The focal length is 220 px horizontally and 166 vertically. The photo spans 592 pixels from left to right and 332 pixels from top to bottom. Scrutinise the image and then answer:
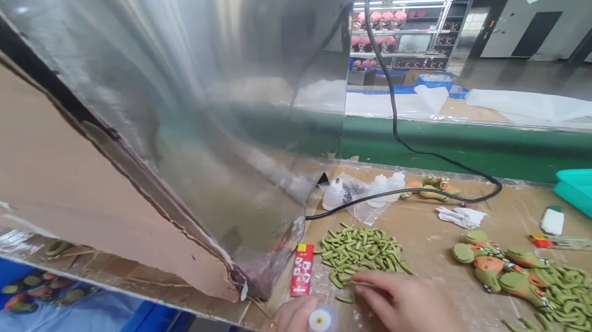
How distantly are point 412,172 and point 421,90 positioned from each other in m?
0.689

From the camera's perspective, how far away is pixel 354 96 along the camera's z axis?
969 mm

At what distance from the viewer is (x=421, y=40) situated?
3989 millimetres

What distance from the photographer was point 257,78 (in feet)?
1.215

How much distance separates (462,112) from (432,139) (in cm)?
40.5

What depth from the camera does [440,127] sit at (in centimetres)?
73.8

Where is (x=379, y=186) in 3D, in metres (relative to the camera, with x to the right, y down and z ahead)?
(0.153, 0.049, 0.379)

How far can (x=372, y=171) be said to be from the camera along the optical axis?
0.503 metres

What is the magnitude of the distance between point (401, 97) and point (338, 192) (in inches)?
30.82

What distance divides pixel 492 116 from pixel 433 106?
0.244 meters

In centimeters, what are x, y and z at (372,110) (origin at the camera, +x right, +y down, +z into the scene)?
(32.5, -31.3, 87.9)

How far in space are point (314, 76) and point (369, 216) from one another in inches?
13.82

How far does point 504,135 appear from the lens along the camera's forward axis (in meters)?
0.648

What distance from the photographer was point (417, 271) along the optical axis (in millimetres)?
302

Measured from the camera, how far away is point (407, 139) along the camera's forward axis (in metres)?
0.638

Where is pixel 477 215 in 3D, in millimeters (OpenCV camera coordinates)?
(315, 114, 342)

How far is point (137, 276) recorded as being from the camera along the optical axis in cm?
34.3
